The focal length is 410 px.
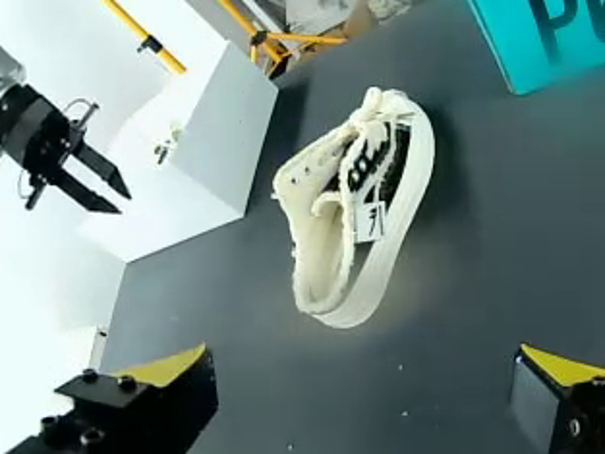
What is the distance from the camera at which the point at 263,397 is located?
40.3cm

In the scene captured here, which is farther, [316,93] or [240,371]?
[316,93]

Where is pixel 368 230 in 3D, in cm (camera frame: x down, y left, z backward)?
(0.3, -5.7, -35.4)

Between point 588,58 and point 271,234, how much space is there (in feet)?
1.412

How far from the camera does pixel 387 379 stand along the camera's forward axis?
0.324 metres

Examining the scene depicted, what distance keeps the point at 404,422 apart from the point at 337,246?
17.3 centimetres

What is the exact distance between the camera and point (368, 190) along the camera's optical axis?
1.159ft

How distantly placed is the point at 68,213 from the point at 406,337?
5.009 feet

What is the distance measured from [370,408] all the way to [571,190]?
25.6 centimetres

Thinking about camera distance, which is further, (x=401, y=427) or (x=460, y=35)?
(x=460, y=35)

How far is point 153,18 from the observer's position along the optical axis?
6.400ft

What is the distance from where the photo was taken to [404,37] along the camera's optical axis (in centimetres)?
56.4

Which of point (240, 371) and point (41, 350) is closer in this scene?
point (240, 371)

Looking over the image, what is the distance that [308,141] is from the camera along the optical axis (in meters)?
0.580

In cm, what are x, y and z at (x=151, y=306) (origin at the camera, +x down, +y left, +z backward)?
(13.2, 25.6, -64.5)

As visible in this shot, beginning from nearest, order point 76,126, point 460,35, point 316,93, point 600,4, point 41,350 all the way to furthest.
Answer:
1. point 600,4
2. point 76,126
3. point 460,35
4. point 316,93
5. point 41,350

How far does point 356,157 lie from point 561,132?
0.200 m

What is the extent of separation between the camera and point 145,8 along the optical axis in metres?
1.905

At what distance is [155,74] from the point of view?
191.2 centimetres

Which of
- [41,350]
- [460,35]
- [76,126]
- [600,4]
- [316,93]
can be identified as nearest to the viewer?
[600,4]

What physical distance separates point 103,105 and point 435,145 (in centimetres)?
172.7

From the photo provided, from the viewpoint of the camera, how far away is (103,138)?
1.666m

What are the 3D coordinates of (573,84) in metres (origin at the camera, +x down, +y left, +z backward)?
(-0.149, -0.274, -0.332)
